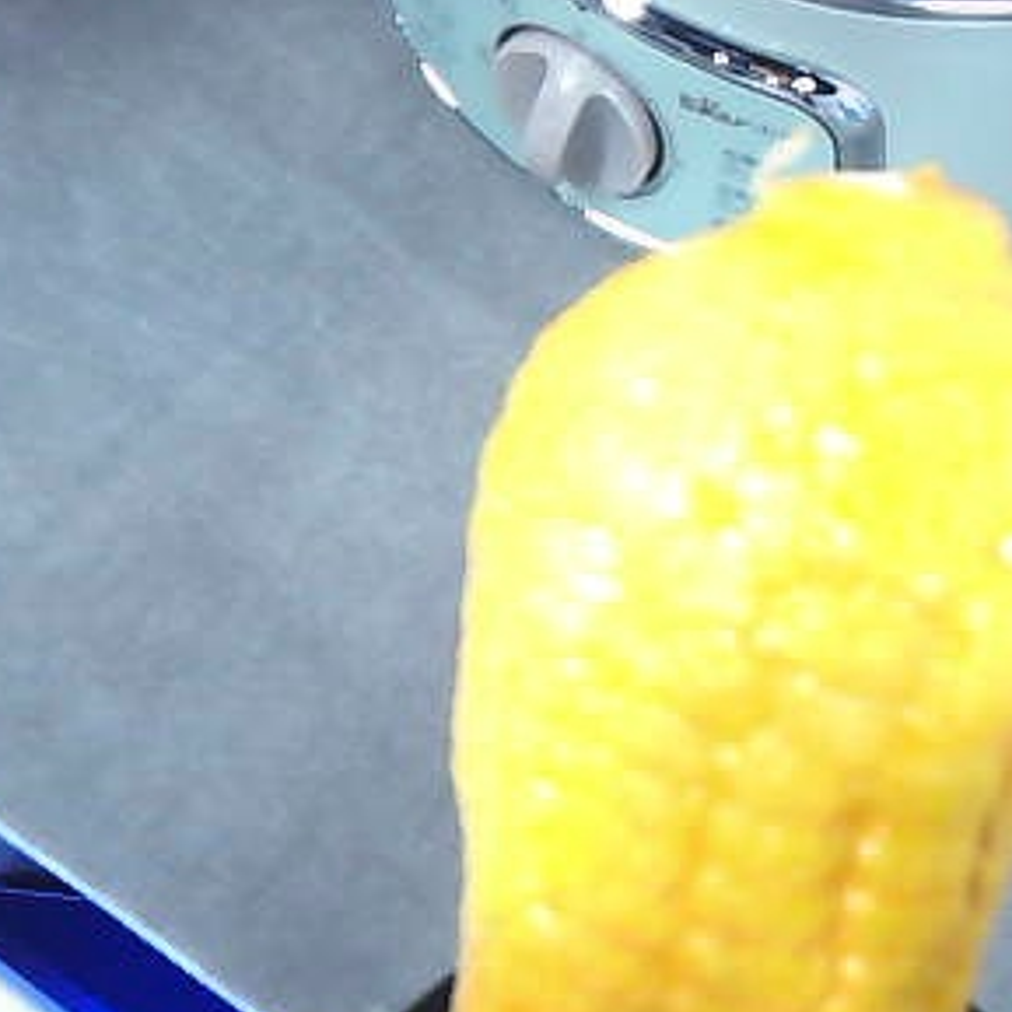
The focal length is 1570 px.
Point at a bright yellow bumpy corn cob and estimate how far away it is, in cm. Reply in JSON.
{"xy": [800, 523], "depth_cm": 8.7}
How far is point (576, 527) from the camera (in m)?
0.091
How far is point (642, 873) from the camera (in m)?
0.093
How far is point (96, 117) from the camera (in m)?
0.416
